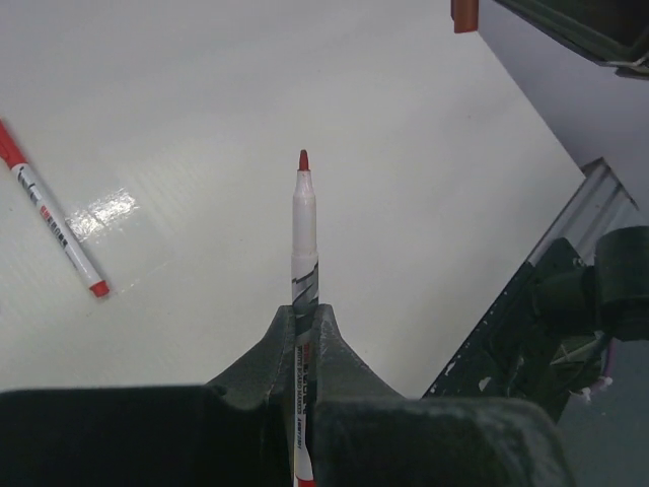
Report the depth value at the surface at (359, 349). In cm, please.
32.6 centimeters
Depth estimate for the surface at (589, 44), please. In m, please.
0.163 meters
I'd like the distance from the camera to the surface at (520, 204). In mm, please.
476 millimeters
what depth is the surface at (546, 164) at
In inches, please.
20.7 inches
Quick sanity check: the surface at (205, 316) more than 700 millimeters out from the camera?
no
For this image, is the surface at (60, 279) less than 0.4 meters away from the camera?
yes
